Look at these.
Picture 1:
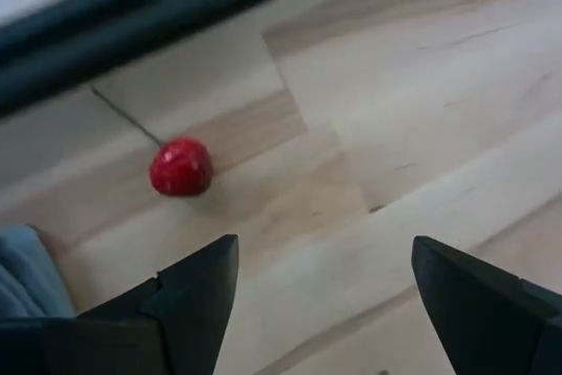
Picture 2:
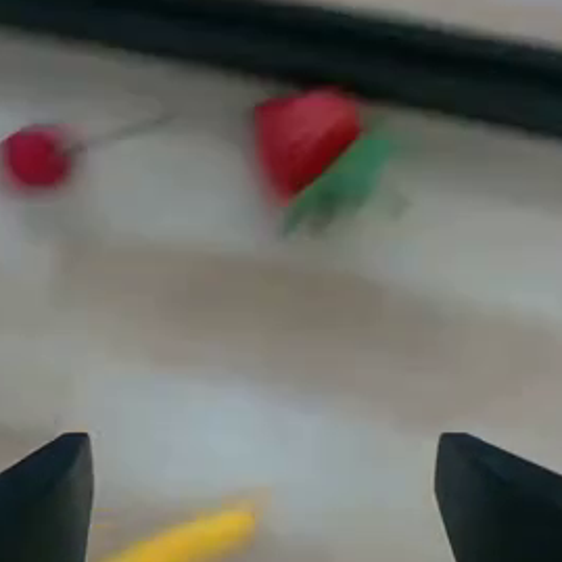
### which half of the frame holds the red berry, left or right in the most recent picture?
Left

